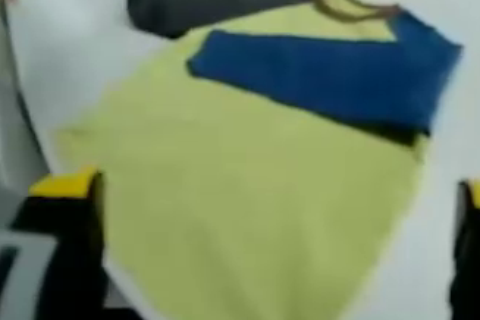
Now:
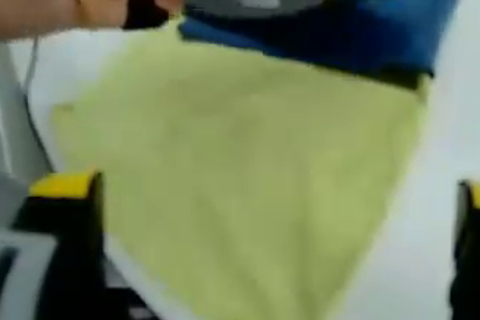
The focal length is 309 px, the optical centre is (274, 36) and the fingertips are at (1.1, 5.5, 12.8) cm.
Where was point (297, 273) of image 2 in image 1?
[289, 308]
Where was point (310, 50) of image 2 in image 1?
[312, 98]
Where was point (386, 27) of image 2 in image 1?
[387, 80]
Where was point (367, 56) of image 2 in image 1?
[366, 109]
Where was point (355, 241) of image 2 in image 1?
[347, 283]
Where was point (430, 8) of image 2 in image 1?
[432, 63]
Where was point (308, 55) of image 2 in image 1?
[310, 103]
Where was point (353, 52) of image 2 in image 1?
[352, 103]
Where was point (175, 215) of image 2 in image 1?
[174, 243]
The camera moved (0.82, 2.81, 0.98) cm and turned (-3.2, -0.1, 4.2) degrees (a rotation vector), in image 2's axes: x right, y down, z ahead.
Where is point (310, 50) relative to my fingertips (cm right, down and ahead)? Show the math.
In image 1: (312, 98)
Lens distortion: small
With the camera's turn undone = (312, 98) rotated by (3.2, 0.1, -4.2) degrees = (316, 77)
Parallax in y = 77 - 50 = 27 px
Pixels from centre = 77 - 36 = 41 px
Depth = (focal length · move down - pixels from centre · move ahead) / parallax = (309 · 2.81 - 41 · 0.98) / 27 = (868.29 - 40.18) / 27 = 828.11 / 27 = 30.7 cm
Right of the camera = (x - centre x) · depth / focal length = (310 - 274) · 30.7 / 309 = 3.6 cm
Down from the camera = (y - centre y) · depth / focal length = (50 - 36) · 30.7 / 309 = 1.4 cm
From the fingertips = (right, down, depth) - fingertips = (3.6, 1.4, 30.7) - (1.1, 5.5, 12.8) = (2.5, -4.1, 17.9) cm
Between the fingers? no
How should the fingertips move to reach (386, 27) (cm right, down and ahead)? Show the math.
In image 1: (387, 80)
Lens distortion: too large to triangulate
Estimated depth ≈ 29.4 cm
Right of the camera ≈ 11.2 cm
Down from the camera ≈ -0.9 cm
From the fingertips = (right, down, depth) - fingertips = (11.2, -0.9, 29.4) - (1.1, 5.5, 12.8) = (10.1, -6.4, 16.6) cm
Between the fingers? no
